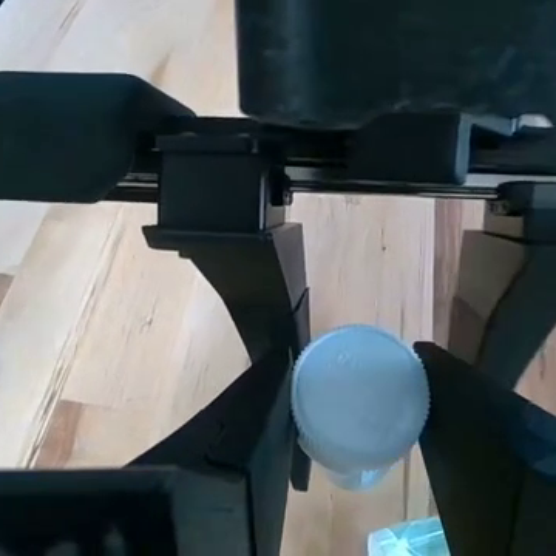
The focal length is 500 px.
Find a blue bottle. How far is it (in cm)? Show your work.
Pixel: (359, 405)
Edge pixels: (306, 452), (412, 346)
Apparent size = sqrt((412 - 306)**2 + (452 - 346)**2) = 150 px
Actual size ~ 2.7 cm
Distance from the camera = focal length * actual size / apparent size = 500 * 2.7 / 150 = 9.0 cm
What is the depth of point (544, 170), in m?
0.11
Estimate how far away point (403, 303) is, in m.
0.28
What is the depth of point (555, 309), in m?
0.12
